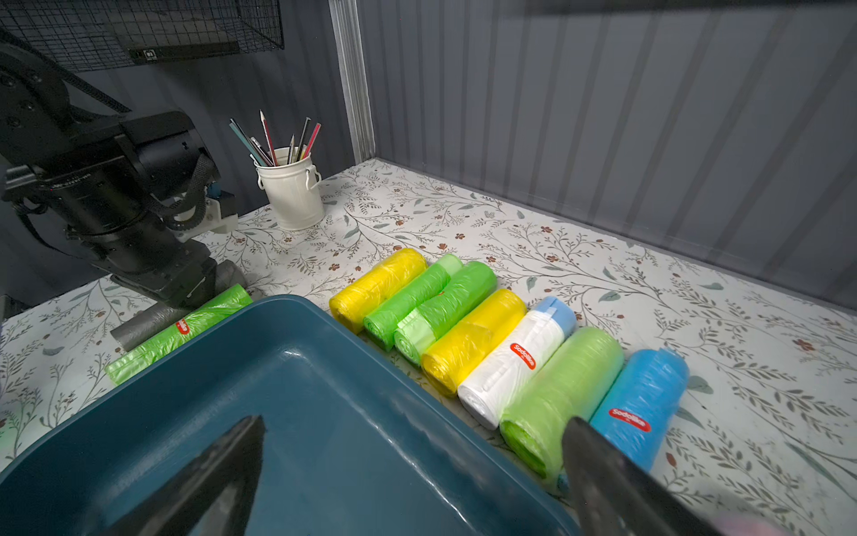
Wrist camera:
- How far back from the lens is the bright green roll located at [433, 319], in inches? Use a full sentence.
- Along the camera's viewing axis, the bright green roll located at [433, 319] is 12.8in out.
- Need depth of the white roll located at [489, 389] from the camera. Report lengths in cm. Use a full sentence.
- The depth of the white roll located at [489, 389] is 26.2cm.
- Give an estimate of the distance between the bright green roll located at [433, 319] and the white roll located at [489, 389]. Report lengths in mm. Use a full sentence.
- Measured point to point, the bright green roll located at [433, 319] and the white roll located at [489, 389] are 90mm apart.
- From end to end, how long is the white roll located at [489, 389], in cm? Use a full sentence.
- Judging from the image, the white roll located at [489, 389] is about 13.7cm long.
